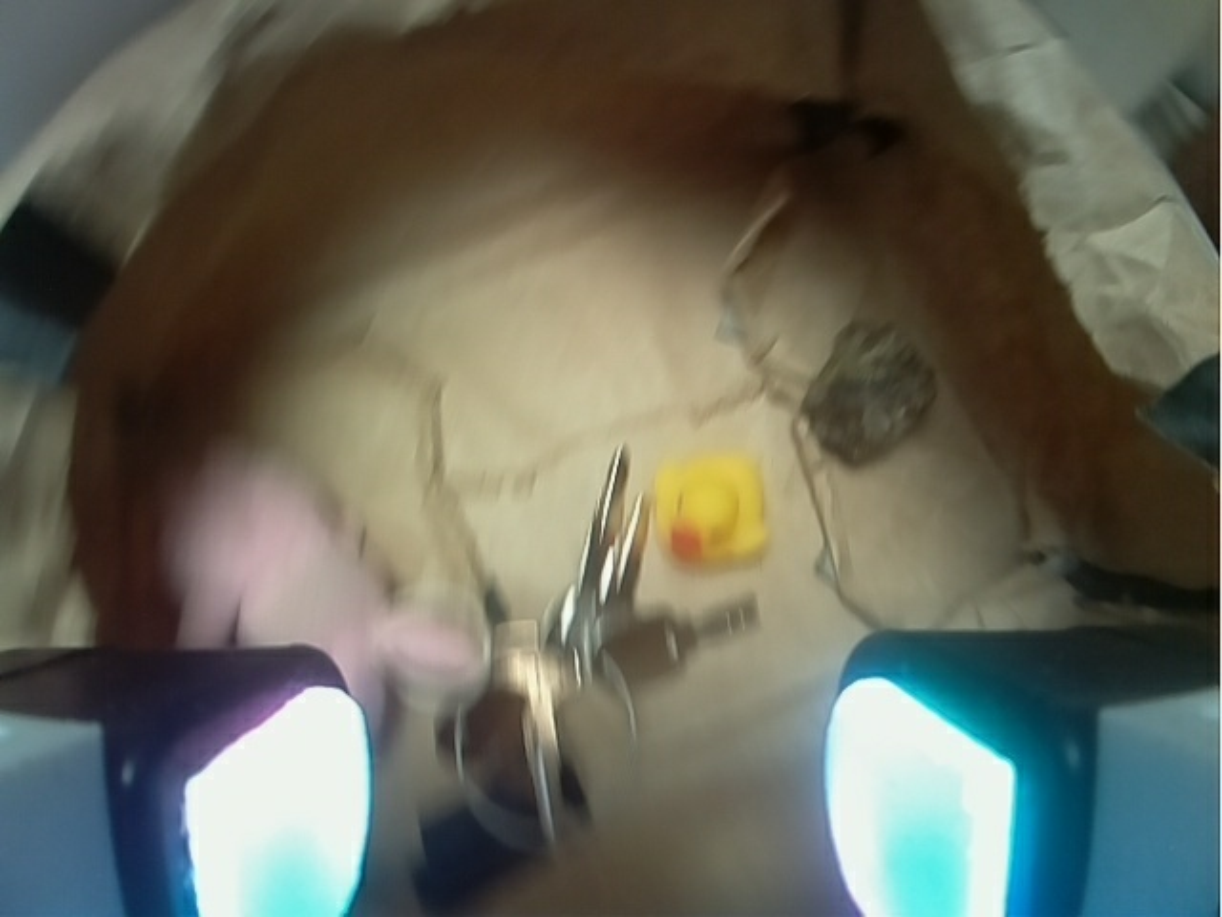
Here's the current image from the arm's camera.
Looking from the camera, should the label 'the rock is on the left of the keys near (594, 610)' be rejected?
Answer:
Yes.
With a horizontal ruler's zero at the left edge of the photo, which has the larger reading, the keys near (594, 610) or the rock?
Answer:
The rock.
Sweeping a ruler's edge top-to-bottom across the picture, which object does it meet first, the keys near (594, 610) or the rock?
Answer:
The rock.
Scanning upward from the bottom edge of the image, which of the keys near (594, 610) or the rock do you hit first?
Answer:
The keys.
